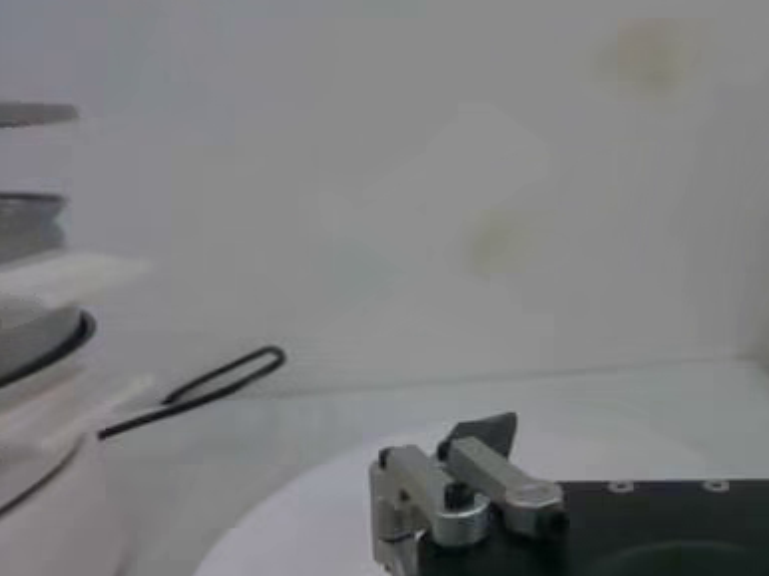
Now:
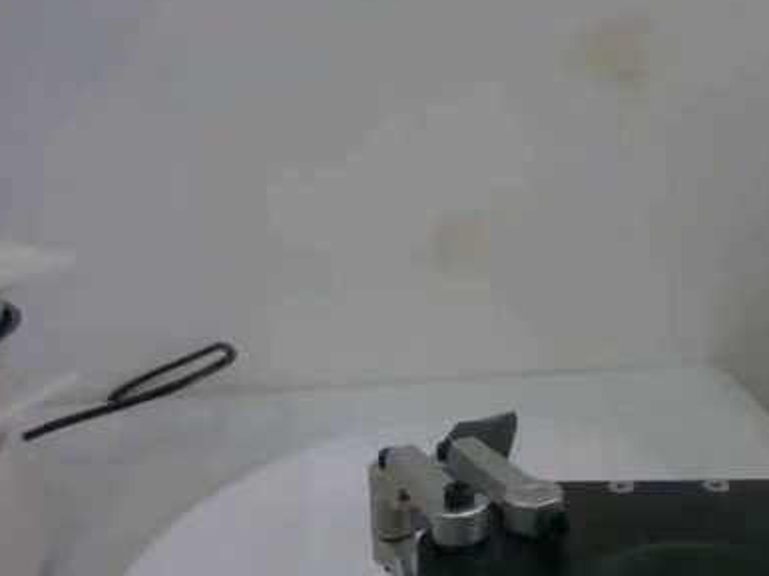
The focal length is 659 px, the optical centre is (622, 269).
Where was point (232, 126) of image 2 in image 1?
[276, 139]
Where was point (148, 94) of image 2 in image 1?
[197, 110]
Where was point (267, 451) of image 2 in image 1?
[319, 451]
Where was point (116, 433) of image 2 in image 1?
[175, 436]
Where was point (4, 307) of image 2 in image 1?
[81, 316]
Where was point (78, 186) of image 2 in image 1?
[134, 200]
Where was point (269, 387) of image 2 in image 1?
[316, 390]
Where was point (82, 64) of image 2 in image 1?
[136, 84]
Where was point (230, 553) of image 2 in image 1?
[294, 546]
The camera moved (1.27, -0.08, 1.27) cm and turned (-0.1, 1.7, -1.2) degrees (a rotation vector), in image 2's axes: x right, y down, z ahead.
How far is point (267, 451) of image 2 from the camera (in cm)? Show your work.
In image 1: (319, 451)
Lens distortion: small
With the camera's turn undone = (319, 451) rotated by (0.1, -1.7, 1.2) degrees = (291, 446)
Parallax in x = 291 − 267 = 24 px
Pixels from centre = 291 − 622 = -331 px
Depth = (focal length × move right − pixels from centre × move ahead) / parallax = (659 × 1.27 − (-331) × 1.27) / 24 = (836.93 − (-420.37)) / 24 = 1257.3 / 24 = 52.4 cm
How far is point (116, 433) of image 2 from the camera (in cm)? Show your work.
In image 1: (175, 436)
Lens distortion: too large to triangulate
Estimated depth ≈ 54.2 cm
